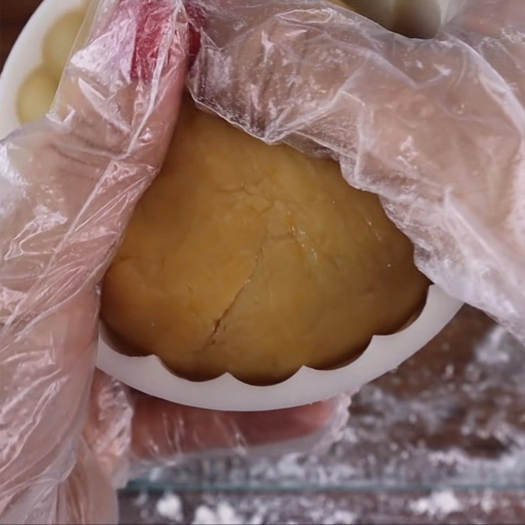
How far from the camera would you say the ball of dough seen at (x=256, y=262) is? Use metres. 0.254 m
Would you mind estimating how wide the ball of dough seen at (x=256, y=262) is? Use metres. 0.075 m
